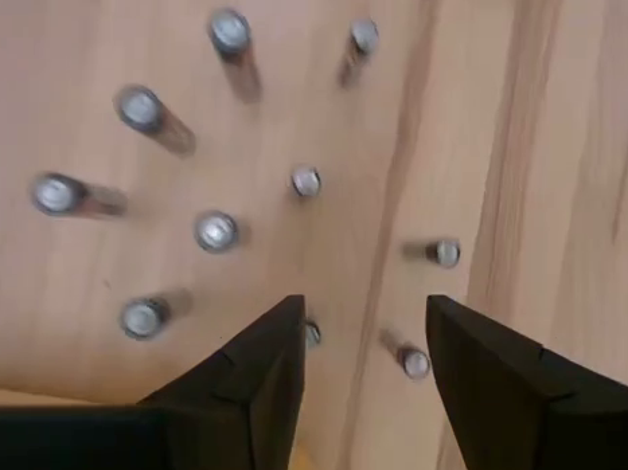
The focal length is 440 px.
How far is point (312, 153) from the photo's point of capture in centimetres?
20.9

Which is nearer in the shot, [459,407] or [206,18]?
[459,407]

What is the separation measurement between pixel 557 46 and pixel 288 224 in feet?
0.544

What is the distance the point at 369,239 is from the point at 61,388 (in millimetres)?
156

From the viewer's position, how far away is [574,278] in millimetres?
215

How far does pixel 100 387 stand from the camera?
0.656 feet

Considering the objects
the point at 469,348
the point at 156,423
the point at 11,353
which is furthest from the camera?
the point at 11,353

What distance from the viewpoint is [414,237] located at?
21.0 cm

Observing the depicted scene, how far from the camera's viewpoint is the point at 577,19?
21.9 cm

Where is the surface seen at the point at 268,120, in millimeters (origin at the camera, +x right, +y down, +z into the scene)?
(-21, -54, 208)

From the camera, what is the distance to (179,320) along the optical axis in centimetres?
20.3

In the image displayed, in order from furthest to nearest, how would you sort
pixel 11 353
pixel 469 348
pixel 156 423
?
pixel 11 353, pixel 469 348, pixel 156 423

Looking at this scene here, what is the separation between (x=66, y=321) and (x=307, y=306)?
0.109 metres

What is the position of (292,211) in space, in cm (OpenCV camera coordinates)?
(-1.0, -1.1, 20.7)

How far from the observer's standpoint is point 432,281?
0.210 metres

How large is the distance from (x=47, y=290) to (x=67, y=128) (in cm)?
7.4

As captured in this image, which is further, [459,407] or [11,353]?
[11,353]

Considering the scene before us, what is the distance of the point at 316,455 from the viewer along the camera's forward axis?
0.205m

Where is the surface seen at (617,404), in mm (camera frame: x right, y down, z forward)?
(40, 22, 54)

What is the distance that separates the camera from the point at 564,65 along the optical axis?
0.715 feet

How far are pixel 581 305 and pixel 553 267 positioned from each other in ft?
0.081

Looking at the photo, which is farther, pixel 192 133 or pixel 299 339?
pixel 192 133

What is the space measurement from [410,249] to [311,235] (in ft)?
0.160
